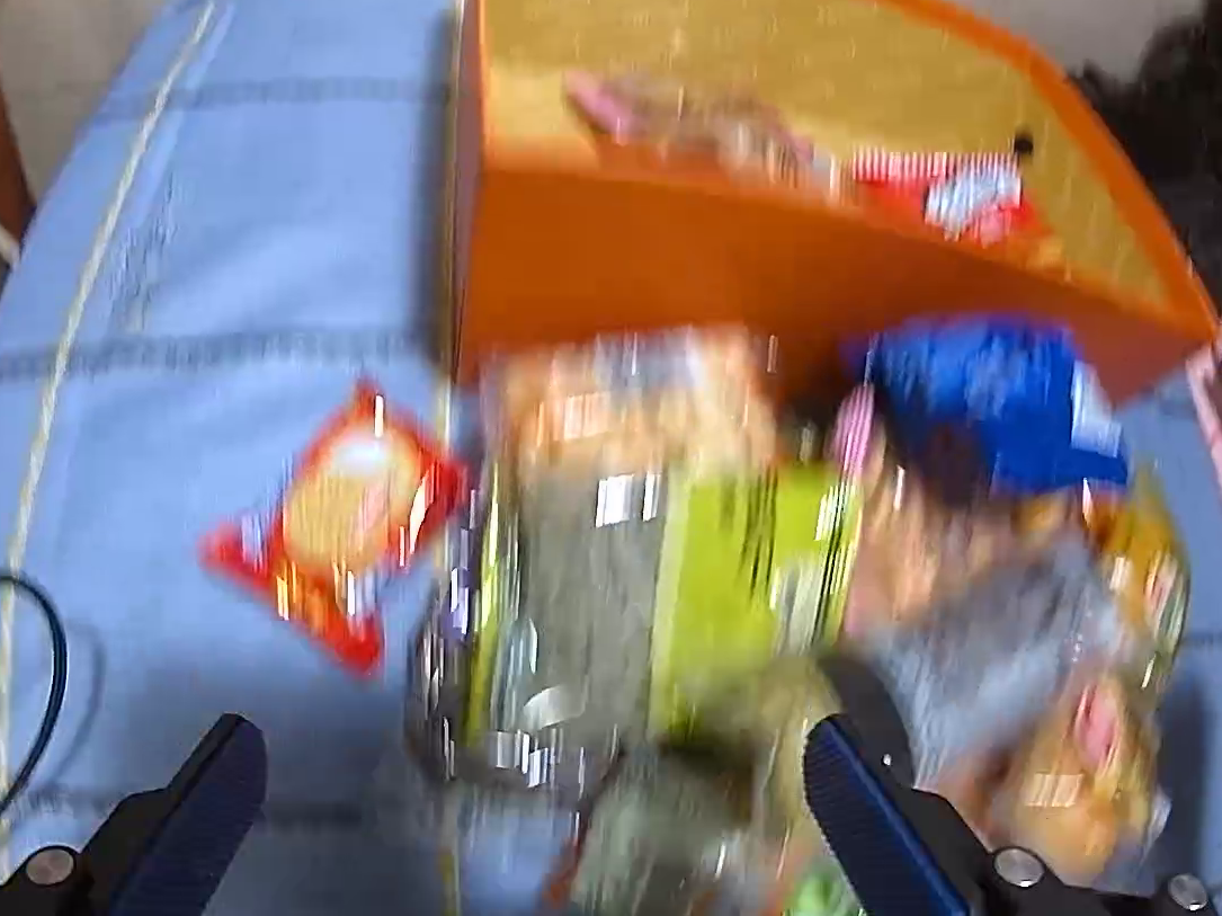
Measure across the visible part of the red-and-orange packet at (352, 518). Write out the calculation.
Real size ≈ 7.5 cm
Edge pixels: (279, 619), (423, 422)
Size in the image = √((423 - 279)² + (619 - 422)²) = 244 px
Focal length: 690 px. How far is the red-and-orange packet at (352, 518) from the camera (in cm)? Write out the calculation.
Distance from the camera = focal length · real size / size in the image = 690 · 7.5 / 244 = 21.2 cm
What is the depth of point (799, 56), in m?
0.296
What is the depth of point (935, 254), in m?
0.167
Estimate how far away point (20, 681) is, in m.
0.188
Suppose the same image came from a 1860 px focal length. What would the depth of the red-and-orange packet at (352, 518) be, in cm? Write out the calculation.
Distance from the camera = focal length · real size / size in the image = 1860 · 7.5 / 244 = 57.2 cm
